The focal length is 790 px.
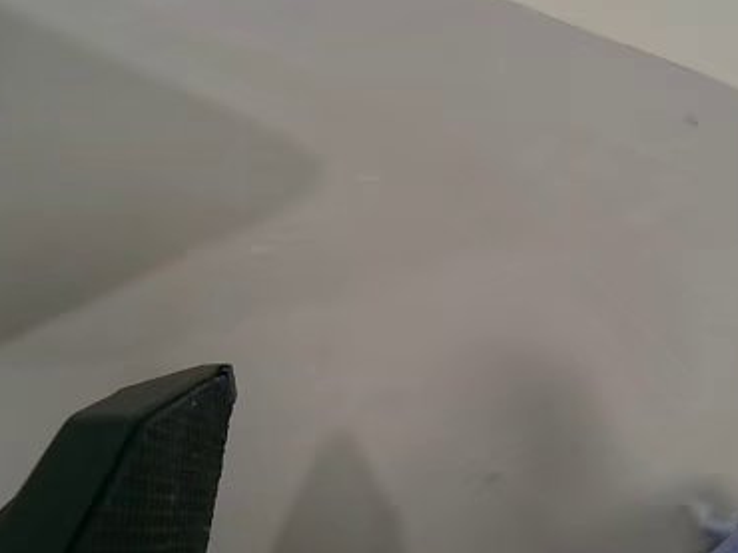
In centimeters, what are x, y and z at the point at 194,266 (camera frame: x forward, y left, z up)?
(16.0, 3.4, 0.2)

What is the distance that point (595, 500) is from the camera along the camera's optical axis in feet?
0.426

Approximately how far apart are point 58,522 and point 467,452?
3.31 inches

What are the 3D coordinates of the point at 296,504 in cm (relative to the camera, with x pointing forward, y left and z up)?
(12.4, 1.2, -3.6)

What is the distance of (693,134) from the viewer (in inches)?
9.01

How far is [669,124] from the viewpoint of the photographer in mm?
231

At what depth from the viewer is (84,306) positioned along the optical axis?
0.146 metres

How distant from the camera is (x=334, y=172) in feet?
0.625

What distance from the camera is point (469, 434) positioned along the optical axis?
0.452 feet

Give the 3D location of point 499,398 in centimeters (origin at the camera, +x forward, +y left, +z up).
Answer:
(14.4, -2.4, -2.3)

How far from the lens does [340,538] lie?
0.121 m

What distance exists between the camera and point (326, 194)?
0.184m

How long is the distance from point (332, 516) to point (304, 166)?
0.093 meters

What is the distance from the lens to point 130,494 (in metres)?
0.070
